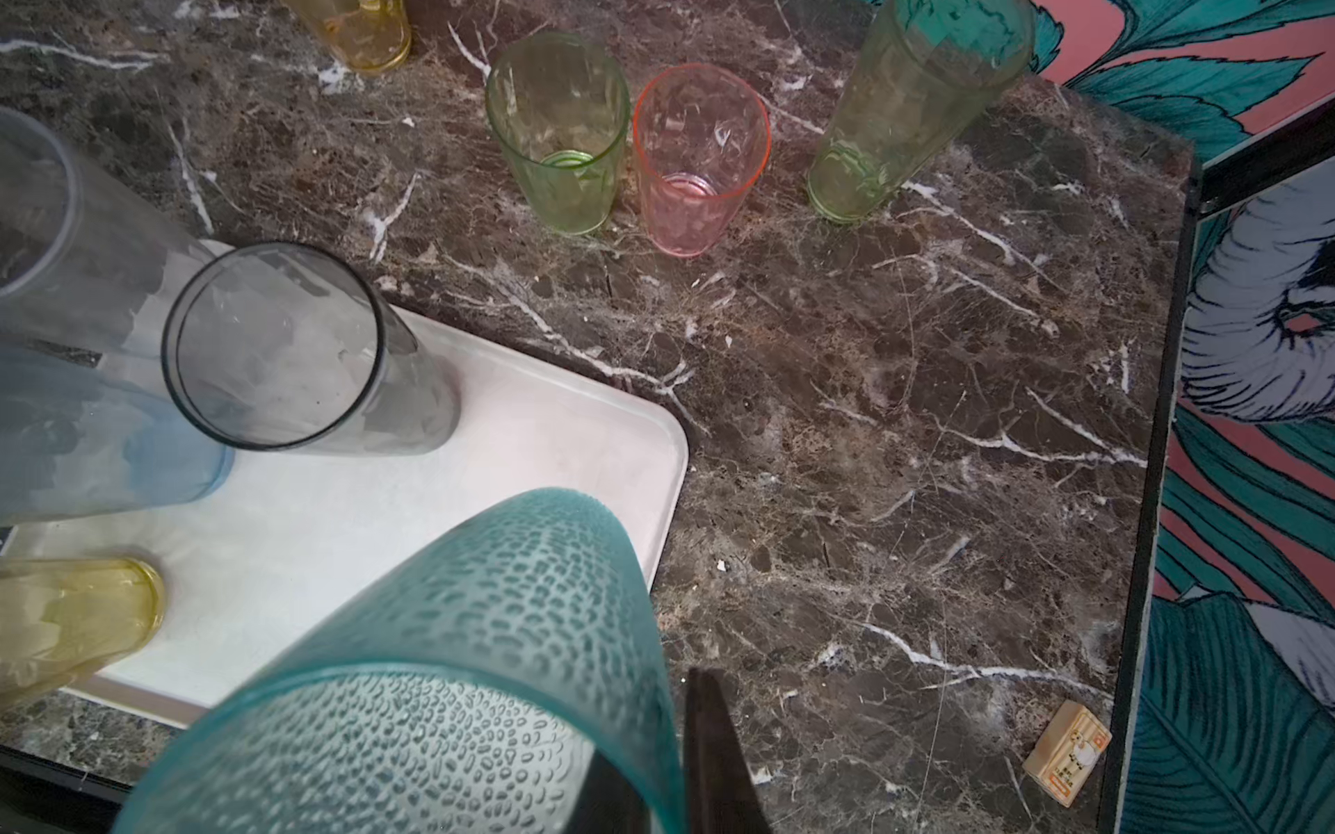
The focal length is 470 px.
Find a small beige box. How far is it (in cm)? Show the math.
Position in the image: (1067, 751)
Opposite edges: (1043, 790), (1092, 712)
Size in the image = √((1092 - 1043)² + (790 - 712)²) = 92 px
Real size ≈ 6.3 cm
Distance = focal length × real size / size in the image = 470 × 6.3 / 92 = 32.2 cm
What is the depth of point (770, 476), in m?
0.35
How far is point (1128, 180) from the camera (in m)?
0.42
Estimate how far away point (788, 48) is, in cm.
40.2
